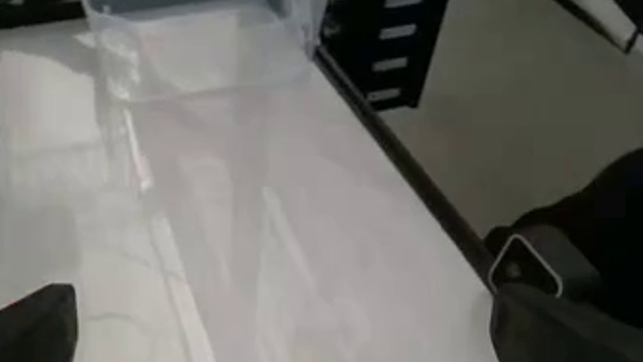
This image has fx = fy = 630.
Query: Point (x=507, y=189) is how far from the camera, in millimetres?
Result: 1782 millimetres
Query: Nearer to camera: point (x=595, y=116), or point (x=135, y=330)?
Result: point (x=135, y=330)
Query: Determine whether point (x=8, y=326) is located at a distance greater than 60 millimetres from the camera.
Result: yes
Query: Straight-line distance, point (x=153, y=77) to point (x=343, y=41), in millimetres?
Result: 290 millimetres
